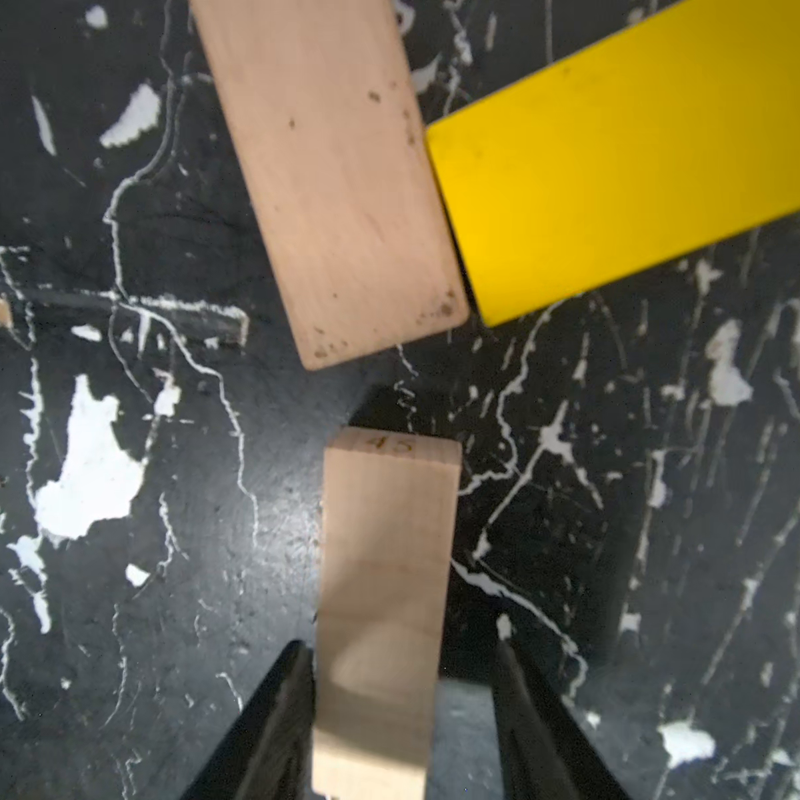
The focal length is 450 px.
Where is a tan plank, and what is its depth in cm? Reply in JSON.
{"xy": [311, 76], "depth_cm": 6.9}
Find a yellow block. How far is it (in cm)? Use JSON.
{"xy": [738, 109], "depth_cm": 6.0}
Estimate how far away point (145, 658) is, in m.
0.12
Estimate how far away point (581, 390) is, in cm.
8.6
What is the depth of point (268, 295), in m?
0.09
